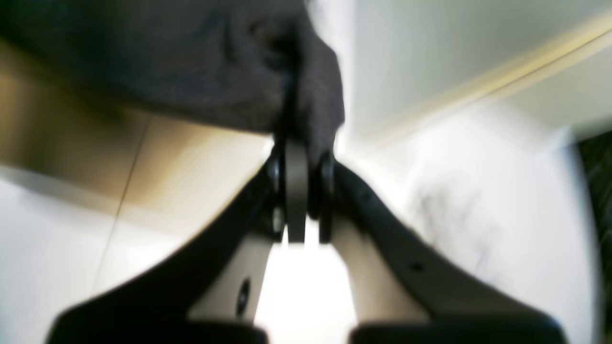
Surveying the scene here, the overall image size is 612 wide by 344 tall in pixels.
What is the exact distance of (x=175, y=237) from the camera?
0.282 m

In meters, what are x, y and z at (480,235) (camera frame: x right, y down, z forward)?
(0.382, 0.140, 0.573)

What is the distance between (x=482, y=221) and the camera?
59.1 cm

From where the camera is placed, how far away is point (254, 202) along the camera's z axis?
78 mm

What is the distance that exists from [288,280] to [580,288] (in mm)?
931

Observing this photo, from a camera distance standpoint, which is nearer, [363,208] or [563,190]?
[363,208]

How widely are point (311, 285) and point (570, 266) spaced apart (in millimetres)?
869

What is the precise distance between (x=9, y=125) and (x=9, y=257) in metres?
0.120

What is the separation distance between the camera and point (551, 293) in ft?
2.159

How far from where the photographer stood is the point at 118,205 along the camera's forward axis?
0.264 meters

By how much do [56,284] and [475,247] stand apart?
0.665m

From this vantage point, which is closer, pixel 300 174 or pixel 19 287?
pixel 300 174

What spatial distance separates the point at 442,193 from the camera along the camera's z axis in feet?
1.789

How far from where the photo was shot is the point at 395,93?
40.5 cm

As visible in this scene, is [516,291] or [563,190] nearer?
[516,291]

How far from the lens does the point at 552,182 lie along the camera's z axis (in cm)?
85.0

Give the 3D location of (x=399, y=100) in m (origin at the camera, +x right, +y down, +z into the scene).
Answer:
(0.140, -0.108, 0.394)

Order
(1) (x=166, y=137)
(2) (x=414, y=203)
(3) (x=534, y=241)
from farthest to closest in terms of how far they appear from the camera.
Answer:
(3) (x=534, y=241), (2) (x=414, y=203), (1) (x=166, y=137)

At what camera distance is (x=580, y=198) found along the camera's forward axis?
884 millimetres

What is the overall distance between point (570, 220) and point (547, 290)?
1.057 feet

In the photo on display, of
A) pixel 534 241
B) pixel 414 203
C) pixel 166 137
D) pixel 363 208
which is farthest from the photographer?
pixel 534 241

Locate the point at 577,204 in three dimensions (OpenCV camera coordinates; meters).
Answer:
(0.912, 0.108, 0.869)

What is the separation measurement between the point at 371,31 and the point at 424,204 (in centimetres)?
34.8
